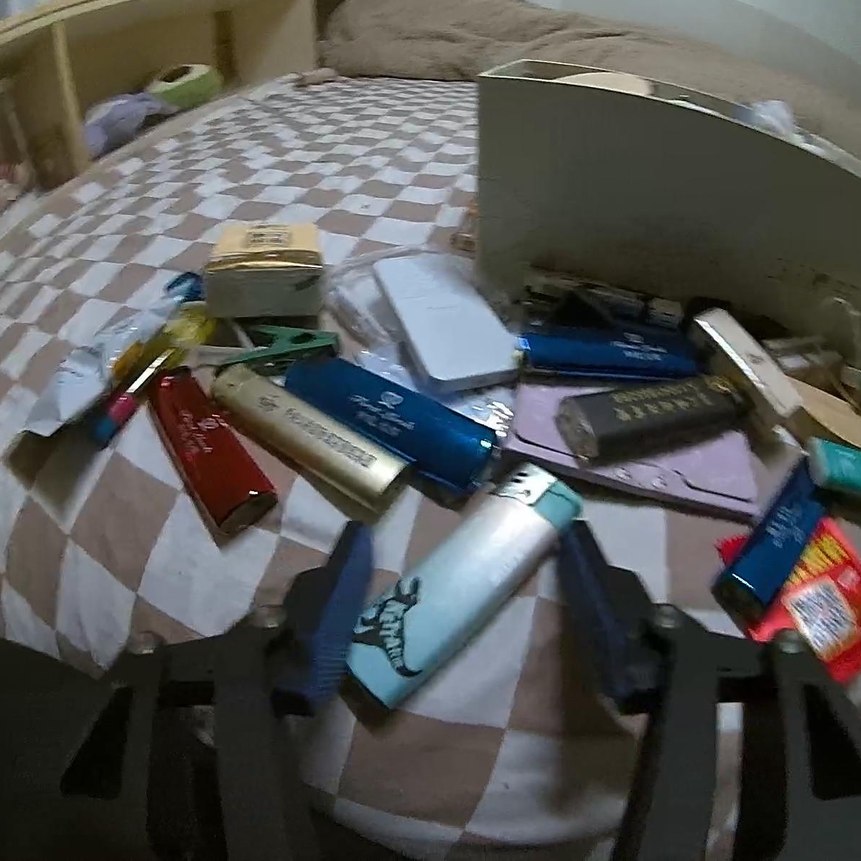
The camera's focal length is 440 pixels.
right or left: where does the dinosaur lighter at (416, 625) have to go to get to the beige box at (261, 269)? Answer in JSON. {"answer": "left"}
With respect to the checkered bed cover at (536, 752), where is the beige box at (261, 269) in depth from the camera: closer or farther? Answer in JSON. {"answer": "farther"}
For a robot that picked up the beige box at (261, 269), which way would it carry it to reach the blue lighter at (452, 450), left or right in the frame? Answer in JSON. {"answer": "right"}
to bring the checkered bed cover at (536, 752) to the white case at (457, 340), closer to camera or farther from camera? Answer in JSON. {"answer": "farther"}
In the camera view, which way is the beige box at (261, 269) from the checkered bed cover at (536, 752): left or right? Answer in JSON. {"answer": "left"}
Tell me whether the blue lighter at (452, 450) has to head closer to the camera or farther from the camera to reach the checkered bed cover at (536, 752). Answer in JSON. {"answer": "closer"}
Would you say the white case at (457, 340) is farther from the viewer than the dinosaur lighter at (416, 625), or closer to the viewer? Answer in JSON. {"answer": "farther"}
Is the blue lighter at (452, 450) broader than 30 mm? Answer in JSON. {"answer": false}
